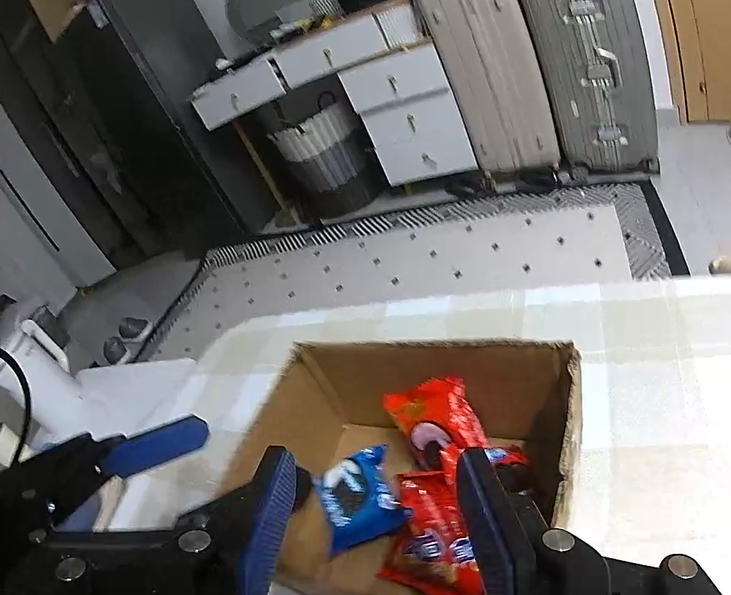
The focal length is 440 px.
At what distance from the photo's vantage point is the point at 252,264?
6.173 ft

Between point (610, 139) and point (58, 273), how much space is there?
3.599 meters

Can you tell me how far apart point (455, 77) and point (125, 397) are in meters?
1.309

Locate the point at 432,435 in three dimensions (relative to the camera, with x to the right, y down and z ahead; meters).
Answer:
(0.044, 0.089, 0.270)

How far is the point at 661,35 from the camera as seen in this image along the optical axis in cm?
123.6

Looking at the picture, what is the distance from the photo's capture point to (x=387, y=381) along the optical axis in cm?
29.8

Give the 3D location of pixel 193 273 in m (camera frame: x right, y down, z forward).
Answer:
(-0.881, -0.137, 2.118)

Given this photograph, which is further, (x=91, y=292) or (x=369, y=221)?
(x=91, y=292)

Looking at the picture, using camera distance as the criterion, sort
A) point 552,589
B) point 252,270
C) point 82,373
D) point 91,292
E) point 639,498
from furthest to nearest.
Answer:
point 91,292, point 252,270, point 82,373, point 639,498, point 552,589

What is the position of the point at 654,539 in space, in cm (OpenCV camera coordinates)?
(17.8, 14.1, 19.1)

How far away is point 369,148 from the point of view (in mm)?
1764

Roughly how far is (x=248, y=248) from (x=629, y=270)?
163.7 centimetres

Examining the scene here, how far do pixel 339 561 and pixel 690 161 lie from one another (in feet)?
5.707

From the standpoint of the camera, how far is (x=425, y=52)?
1.252 meters

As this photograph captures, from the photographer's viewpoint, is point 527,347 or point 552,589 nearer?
point 552,589

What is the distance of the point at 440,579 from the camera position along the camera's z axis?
8.24 inches

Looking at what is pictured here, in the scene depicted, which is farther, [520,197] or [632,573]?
[520,197]

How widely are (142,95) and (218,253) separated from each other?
2.964 feet

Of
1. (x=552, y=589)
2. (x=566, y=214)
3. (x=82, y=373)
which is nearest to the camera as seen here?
(x=552, y=589)

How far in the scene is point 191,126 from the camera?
1.728m

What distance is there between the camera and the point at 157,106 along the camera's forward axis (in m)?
1.625

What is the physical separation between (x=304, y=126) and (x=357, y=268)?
604mm

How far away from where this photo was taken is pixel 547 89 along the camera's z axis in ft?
3.976
